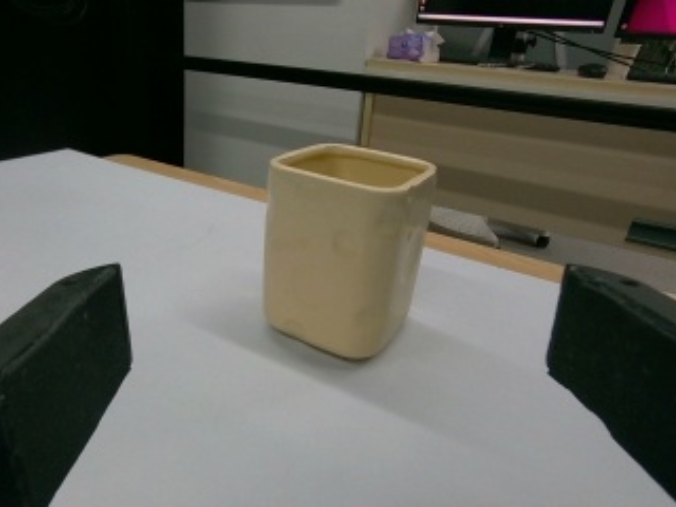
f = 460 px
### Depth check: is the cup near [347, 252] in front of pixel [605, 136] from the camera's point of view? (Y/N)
Y

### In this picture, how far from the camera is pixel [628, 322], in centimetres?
It's roughly 7.9 cm from the lens.

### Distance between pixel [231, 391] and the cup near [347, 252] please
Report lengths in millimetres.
I get 95 mm.

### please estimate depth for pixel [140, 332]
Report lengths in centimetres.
About 27.3 cm.

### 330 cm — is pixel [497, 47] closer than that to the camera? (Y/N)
Y

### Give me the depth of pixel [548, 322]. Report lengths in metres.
About 0.339 m from the camera.

